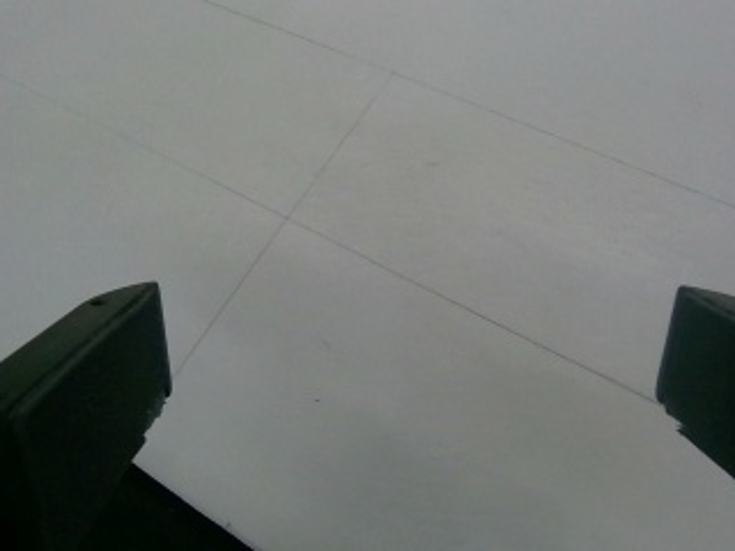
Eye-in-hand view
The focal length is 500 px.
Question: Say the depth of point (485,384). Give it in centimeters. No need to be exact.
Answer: About 18 cm from the camera.

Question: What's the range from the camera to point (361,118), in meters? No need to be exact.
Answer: About 0.23 m from the camera.

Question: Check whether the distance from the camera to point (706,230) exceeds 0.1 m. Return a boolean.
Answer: true

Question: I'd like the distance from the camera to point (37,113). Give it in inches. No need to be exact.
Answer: Approximately 10 in.

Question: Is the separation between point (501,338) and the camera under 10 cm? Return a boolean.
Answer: false

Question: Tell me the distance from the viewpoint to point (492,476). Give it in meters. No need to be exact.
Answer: 0.17 m.

